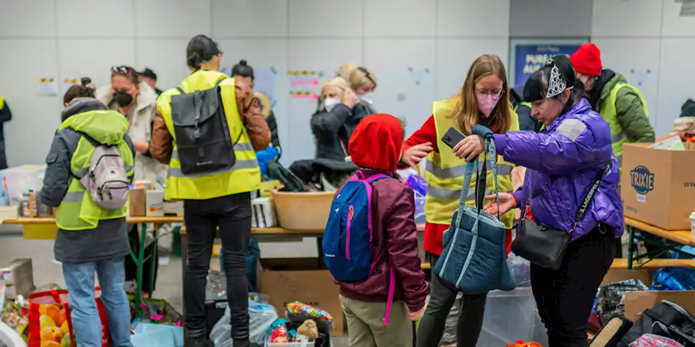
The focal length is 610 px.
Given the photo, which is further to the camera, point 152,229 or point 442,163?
point 152,229

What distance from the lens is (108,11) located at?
20.5 ft

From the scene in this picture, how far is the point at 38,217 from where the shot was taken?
11.6 ft

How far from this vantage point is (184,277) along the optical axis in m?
3.16

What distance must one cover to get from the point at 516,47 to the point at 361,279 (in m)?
5.16

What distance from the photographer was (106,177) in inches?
113

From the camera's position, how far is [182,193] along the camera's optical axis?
2.98 metres

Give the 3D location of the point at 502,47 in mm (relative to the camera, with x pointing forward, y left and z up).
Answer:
(6598, -1683, 1371)

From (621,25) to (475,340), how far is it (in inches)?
215

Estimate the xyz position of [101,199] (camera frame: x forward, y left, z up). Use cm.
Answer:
(287, 116, -12)

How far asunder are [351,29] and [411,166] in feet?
14.3

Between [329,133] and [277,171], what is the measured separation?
1.74 feet

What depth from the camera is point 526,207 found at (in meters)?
2.27

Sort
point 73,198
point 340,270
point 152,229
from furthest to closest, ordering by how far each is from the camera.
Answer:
point 152,229 → point 73,198 → point 340,270

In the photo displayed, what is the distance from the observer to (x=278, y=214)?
3.45 meters

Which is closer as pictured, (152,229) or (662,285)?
(662,285)

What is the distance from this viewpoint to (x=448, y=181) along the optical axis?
251 cm

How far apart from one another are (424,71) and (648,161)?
12.6 ft

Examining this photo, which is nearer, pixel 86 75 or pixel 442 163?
pixel 442 163

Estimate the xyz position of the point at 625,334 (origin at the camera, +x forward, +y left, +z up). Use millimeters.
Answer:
(2686, -1230, -714)

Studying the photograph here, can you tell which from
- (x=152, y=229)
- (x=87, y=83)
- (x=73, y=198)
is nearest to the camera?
(x=73, y=198)

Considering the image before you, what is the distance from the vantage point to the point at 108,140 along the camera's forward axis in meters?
2.92

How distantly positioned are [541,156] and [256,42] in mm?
4898
